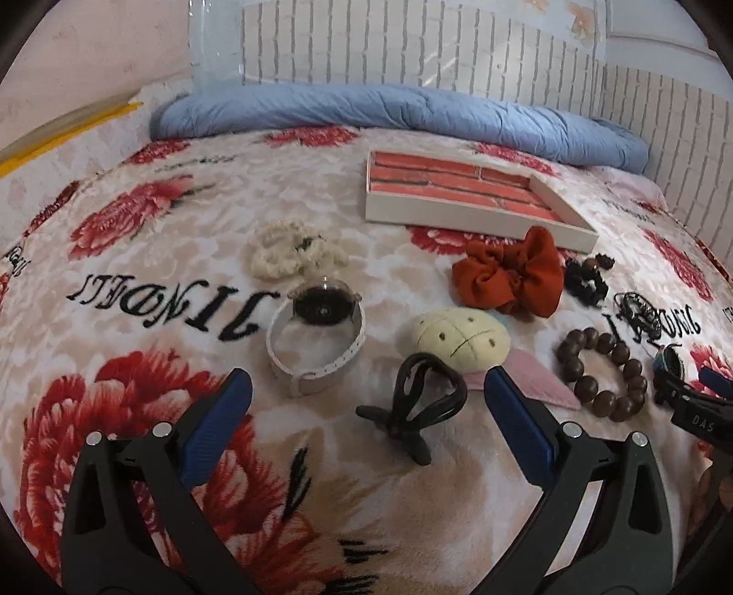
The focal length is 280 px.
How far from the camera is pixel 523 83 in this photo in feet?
2.979

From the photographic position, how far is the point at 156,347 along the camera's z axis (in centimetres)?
15.6

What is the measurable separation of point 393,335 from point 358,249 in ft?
0.347

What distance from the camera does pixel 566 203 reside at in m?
0.363

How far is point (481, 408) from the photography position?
0.147 meters

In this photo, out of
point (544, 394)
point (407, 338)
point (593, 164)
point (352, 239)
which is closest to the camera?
point (544, 394)

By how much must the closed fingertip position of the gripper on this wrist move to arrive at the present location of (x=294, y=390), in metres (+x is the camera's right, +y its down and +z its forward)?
(-0.040, 0.021, 0.019)

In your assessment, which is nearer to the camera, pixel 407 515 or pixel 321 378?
pixel 407 515

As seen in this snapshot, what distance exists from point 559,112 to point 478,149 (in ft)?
1.746

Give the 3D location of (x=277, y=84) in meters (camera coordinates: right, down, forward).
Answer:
(-0.321, -0.751, 0.789)

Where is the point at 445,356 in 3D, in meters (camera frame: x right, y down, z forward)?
(0.042, 0.034, 0.142)

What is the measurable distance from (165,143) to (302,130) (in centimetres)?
55.2

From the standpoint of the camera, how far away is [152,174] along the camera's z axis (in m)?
0.483

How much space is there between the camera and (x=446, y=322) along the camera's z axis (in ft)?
0.505

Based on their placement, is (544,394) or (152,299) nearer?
(544,394)

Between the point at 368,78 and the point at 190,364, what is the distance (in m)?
1.290

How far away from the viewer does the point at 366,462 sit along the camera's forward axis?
0.124 metres

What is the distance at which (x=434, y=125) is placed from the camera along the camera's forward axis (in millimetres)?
748

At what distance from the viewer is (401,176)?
42.3 centimetres

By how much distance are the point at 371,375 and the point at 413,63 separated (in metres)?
1.304

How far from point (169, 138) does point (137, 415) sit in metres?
1.083

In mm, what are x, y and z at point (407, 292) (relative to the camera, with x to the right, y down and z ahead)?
(34, 1, 229)

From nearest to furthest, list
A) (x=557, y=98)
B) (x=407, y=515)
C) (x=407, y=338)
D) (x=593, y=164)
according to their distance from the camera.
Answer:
(x=407, y=515) < (x=407, y=338) < (x=593, y=164) < (x=557, y=98)

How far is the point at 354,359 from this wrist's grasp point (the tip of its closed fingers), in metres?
0.046

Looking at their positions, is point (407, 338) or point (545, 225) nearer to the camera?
point (407, 338)

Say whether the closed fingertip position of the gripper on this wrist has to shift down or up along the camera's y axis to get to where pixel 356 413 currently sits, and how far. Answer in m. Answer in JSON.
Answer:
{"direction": "down", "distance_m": 0.033}

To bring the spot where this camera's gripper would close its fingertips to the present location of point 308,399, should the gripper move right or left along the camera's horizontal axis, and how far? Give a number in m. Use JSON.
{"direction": "left", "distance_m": 0.033}
